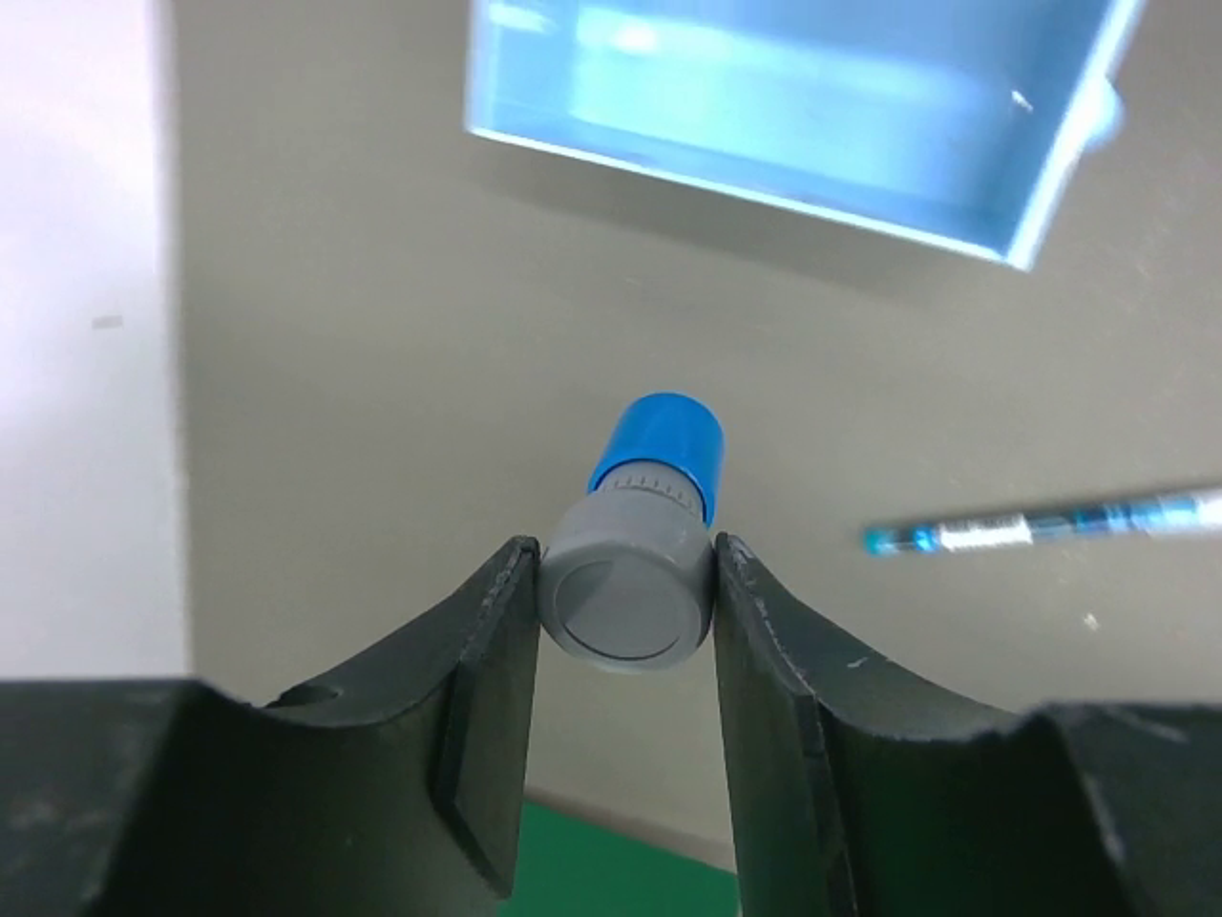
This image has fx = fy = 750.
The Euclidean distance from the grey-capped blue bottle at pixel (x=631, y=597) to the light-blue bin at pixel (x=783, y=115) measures 20.4 cm.
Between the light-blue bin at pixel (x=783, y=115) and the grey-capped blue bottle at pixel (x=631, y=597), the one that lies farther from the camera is the light-blue bin.
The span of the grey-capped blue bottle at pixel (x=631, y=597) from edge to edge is 2.8 cm.
